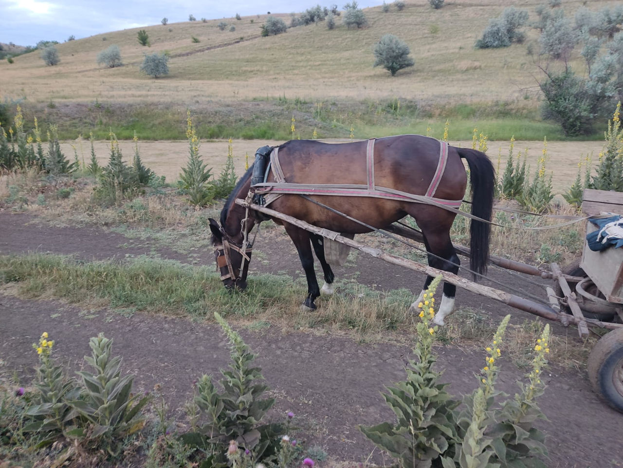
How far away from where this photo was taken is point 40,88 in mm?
31375

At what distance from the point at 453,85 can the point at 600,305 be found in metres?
33.7

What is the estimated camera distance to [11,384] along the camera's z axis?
3363mm

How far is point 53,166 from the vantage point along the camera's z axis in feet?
34.9

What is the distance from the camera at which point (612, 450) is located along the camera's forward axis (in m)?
2.81

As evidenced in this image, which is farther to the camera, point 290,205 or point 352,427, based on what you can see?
point 290,205

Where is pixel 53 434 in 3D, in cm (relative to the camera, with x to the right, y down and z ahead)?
(-163, 126, 267)

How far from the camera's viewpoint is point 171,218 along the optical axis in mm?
8086

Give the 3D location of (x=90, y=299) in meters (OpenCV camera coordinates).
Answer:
(-2.55, 0.75, 4.89)

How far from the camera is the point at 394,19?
63.6 meters

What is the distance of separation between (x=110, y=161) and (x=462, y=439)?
9.00m

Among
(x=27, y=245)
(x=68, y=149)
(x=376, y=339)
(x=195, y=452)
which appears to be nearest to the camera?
(x=195, y=452)

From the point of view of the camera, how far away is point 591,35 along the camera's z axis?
3569 cm

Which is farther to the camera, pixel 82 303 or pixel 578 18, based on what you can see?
pixel 578 18

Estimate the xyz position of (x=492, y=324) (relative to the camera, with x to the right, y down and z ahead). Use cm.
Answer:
(193, 97, 453)

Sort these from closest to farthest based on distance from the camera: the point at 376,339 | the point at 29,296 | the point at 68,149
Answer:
the point at 376,339 < the point at 29,296 < the point at 68,149

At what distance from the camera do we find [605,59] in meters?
21.1

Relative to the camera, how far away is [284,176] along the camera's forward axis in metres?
4.61

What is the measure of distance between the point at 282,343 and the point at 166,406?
4.56 feet

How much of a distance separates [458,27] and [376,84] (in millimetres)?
28253

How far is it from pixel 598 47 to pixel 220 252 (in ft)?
98.3

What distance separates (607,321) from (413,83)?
117 feet

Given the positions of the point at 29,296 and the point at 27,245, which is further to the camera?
the point at 27,245
